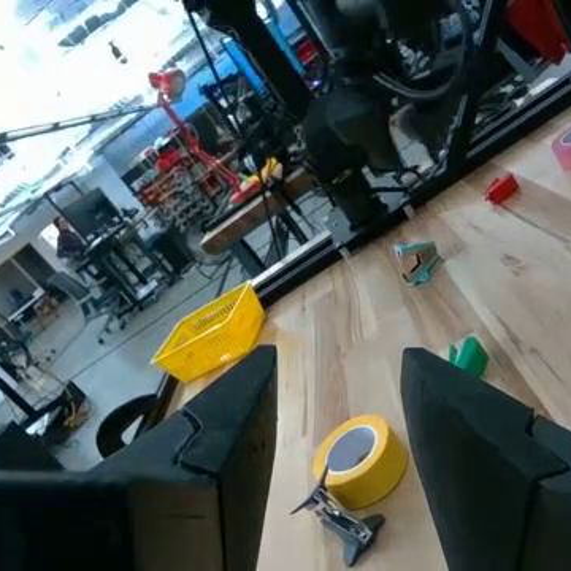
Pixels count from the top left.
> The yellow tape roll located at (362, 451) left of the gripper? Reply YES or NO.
NO
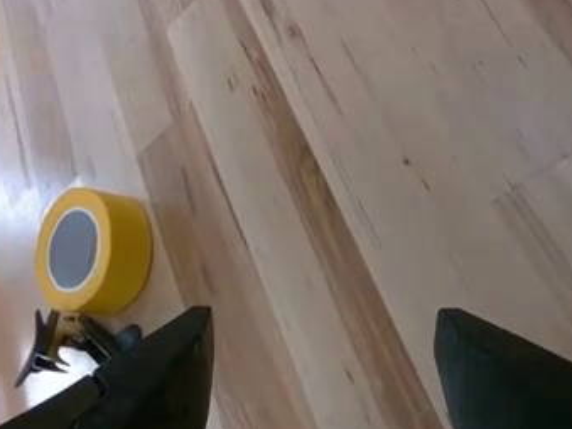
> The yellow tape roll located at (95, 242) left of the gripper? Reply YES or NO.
YES
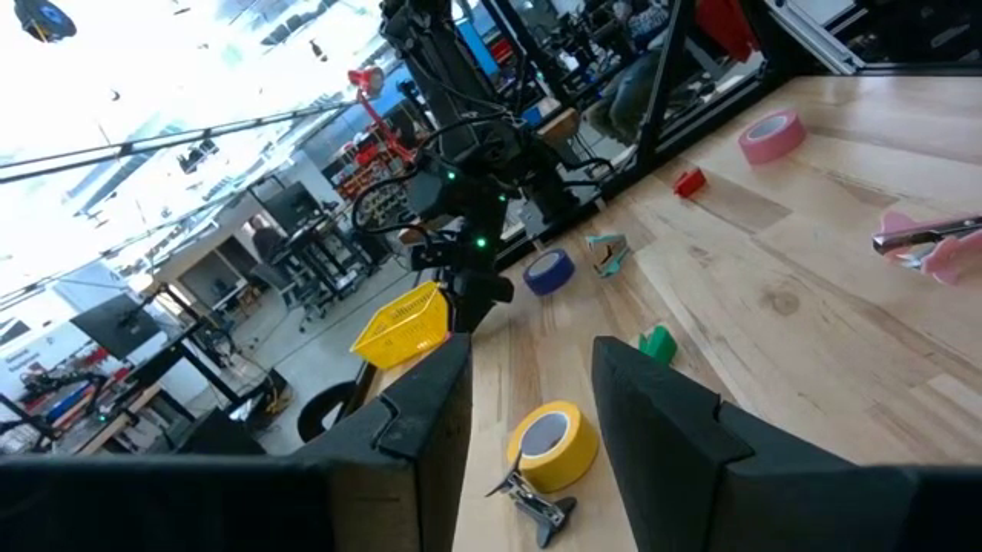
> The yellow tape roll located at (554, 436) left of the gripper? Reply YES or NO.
NO
